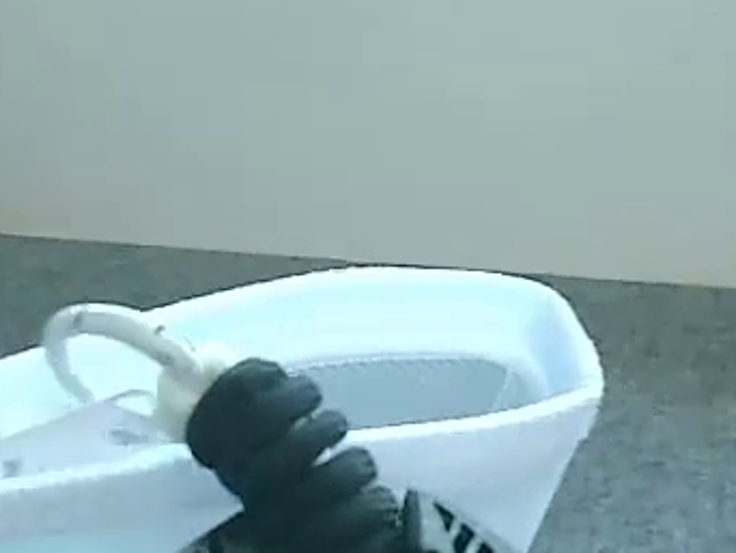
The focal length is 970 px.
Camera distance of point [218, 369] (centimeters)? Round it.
13 cm
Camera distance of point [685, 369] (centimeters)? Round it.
47 cm
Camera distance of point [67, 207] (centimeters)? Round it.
61 cm
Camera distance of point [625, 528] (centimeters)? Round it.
38 cm
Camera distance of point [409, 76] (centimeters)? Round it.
54 cm
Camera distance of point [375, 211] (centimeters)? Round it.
58 cm
